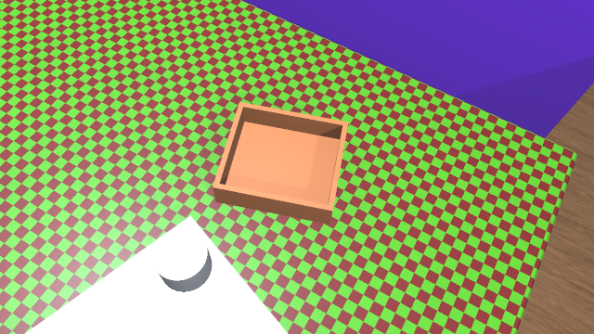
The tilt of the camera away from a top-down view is 29 degrees.
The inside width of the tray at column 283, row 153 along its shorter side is 3.0 inches.
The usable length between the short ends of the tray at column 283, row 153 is 3.5 inches.
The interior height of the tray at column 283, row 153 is 0.9 inches.
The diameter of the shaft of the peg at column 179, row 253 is 1.5 inches.
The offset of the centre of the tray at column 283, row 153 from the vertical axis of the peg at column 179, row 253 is 4.7 inches.
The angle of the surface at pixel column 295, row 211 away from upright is 0 degrees.
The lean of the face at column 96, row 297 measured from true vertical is 90 degrees.
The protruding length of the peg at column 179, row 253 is 1.1 inches.
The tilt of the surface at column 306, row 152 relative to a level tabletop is 0 degrees.
